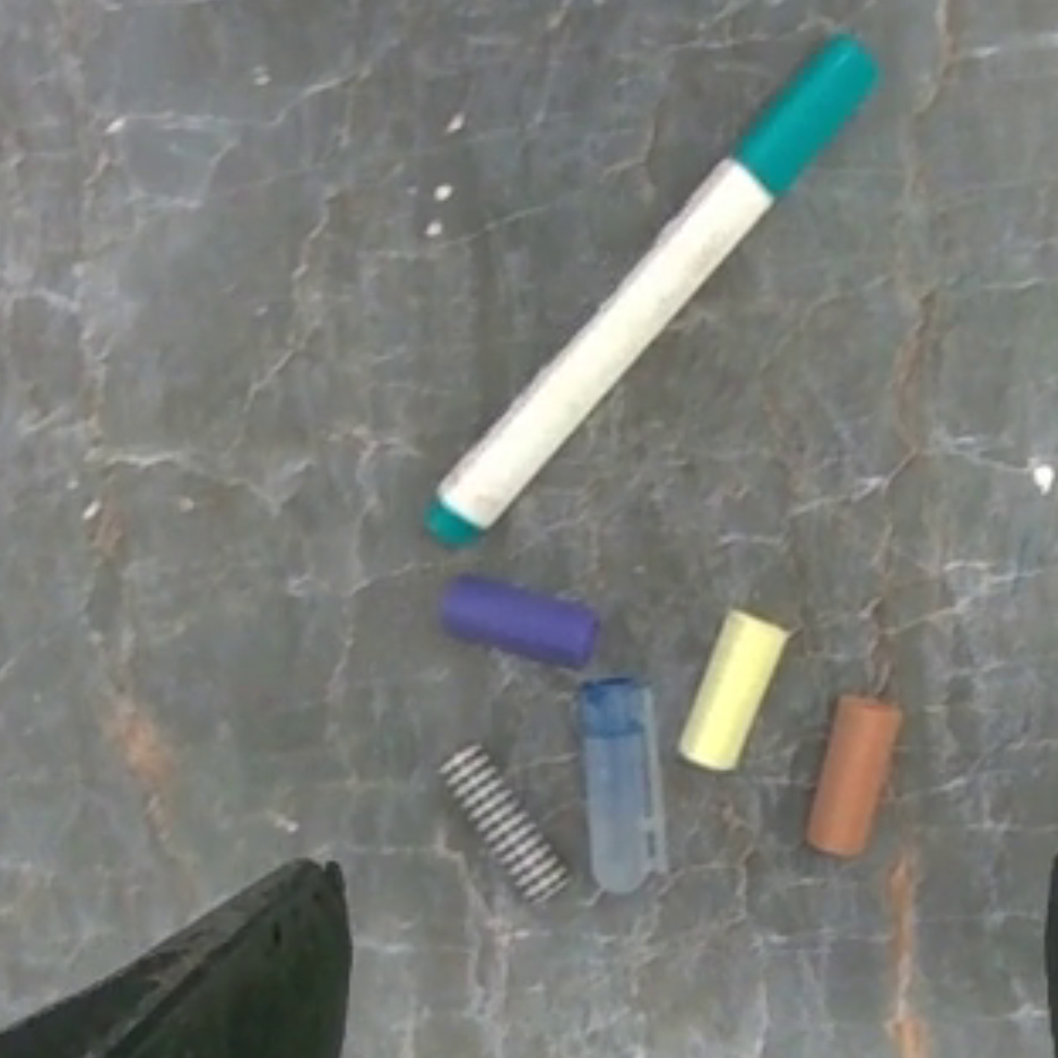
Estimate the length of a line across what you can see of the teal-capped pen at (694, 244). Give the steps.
Actual size ≈ 12.3 cm
Edges: (440, 536), (863, 50)
Size in pixels = √((863 − 440)² + (536 − 50)²) = 644 px
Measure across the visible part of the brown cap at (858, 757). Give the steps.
Actual size ≈ 3.2 cm
Edges: (834, 855), (872, 701)
Size in pixels = √((872 − 834)² + (855 − 701)²) = 159 px
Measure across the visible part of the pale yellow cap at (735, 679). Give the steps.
Actual size ≈ 3.1 cm
Edges: (701, 764), (760, 619)
Size in pixels = √((760 − 701)² + (764 − 619)²) = 157 px
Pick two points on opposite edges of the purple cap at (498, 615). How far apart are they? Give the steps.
Actual size ≈ 3.2 cm
Edges: (442, 601), (593, 640)
Size in pixels = √((593 − 442)² + (640 − 601)²) = 156 px
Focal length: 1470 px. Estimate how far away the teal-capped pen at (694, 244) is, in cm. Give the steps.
Distance from the camera = focal length × actual size ÷ size in pixels = 1470 × 12.3 ÷ 644 = 28.1 cm
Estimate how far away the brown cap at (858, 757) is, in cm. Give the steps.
Distance from the camera = focal length × actual size ÷ size in pixels = 1470 × 3.2 ÷ 159 = 29.6 cm
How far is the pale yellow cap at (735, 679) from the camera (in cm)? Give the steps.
Distance from the camera = focal length × actual size ÷ size in pixels = 1470 × 3.1 ÷ 157 = 29.0 cm
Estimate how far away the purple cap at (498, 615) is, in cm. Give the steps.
Distance from the camera = focal length × actual size ÷ size in pixels = 1470 × 3.2 ÷ 156 = 30.2 cm
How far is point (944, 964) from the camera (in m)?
0.301
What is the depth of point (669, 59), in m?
0.284
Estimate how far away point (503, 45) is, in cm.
28.9
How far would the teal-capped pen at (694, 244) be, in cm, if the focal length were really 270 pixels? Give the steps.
Distance from the camera = focal length × actual size ÷ size in pixels = 270 × 12.3 ÷ 644 = 5.2 cm
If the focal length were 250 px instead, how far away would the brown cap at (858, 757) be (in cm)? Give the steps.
Distance from the camera = focal length × actual size ÷ size in pixels = 250 × 3.2 ÷ 159 = 5.0 cm
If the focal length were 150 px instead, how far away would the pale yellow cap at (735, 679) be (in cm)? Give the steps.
Distance from the camera = focal length × actual size ÷ size in pixels = 150 × 3.1 ÷ 157 = 3.0 cm
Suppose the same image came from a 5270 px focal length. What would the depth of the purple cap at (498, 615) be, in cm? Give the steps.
Distance from the camera = focal length × actual size ÷ size in pixels = 5270 × 3.2 ÷ 156 = 108.1 cm
